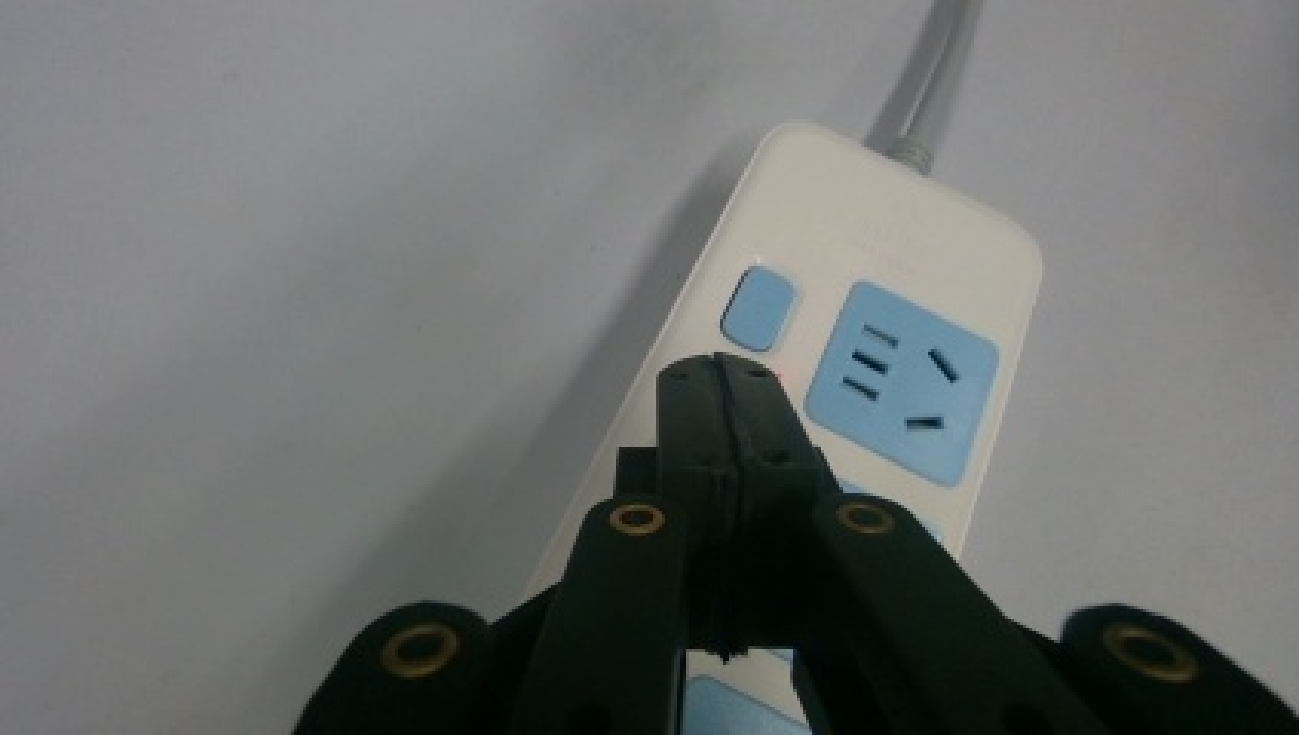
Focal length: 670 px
If you cut the photo in half but wanted to keep the power strip, which half would you throw away, right or left?
Options: right | left
left
Suppose the arm on whichever side of the frame is closer handles the power strip. Is that the left-side arm?
Options: yes | no
no
